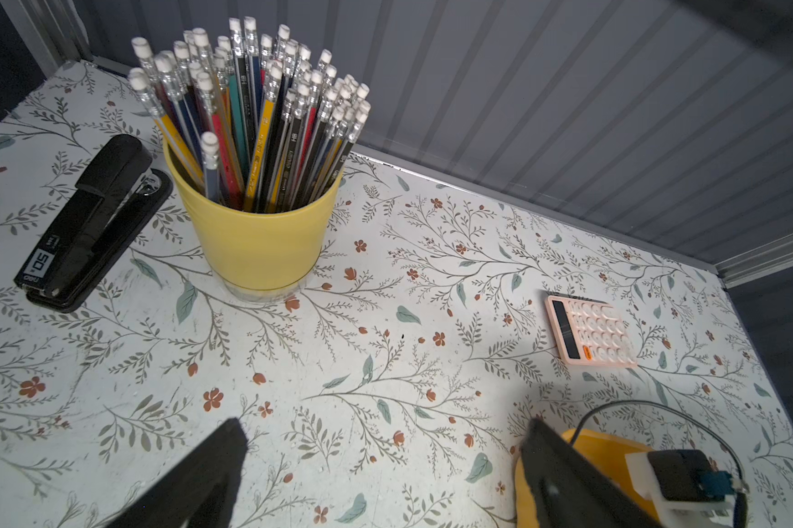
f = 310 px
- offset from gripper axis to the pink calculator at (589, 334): Right by 27.6cm, down by 17.9cm
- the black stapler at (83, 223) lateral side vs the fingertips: Left
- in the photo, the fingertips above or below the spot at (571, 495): Above
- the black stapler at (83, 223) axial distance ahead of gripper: 17.8cm
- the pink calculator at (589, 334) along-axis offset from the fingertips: 26.0cm
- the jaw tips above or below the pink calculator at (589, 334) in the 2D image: Below
